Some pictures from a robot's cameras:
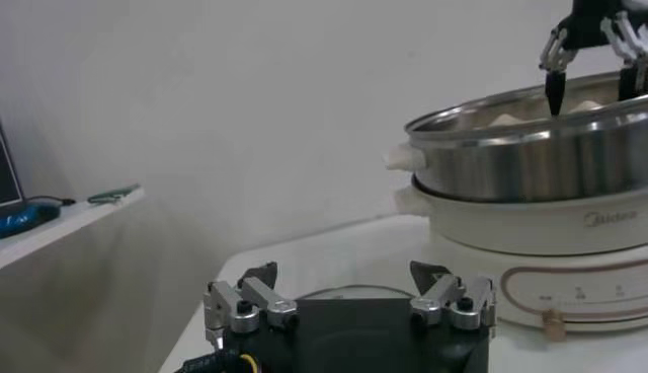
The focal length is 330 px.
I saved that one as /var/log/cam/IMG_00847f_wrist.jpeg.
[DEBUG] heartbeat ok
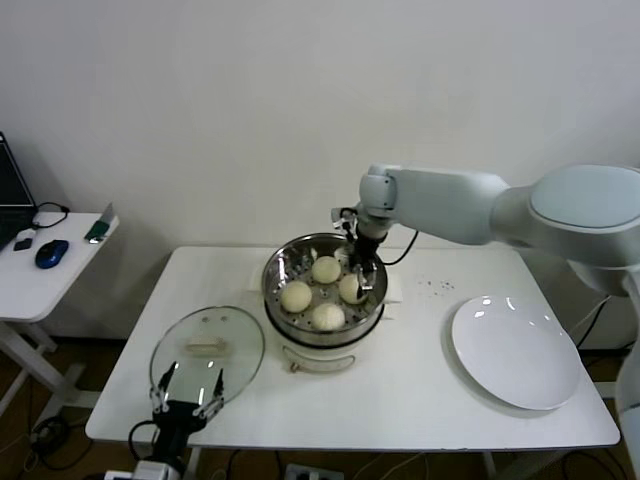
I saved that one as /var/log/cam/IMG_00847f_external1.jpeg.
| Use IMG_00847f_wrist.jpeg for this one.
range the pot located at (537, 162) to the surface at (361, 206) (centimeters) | 48 |
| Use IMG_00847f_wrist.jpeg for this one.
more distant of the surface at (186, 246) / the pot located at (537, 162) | surface at (186, 246) |
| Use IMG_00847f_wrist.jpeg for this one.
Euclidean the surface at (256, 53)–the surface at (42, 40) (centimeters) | 44 |
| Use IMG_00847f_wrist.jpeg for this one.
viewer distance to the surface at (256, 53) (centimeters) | 67 |
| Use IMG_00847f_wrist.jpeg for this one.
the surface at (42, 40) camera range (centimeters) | 67 |
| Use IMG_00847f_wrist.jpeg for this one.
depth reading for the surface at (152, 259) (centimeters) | 79 |
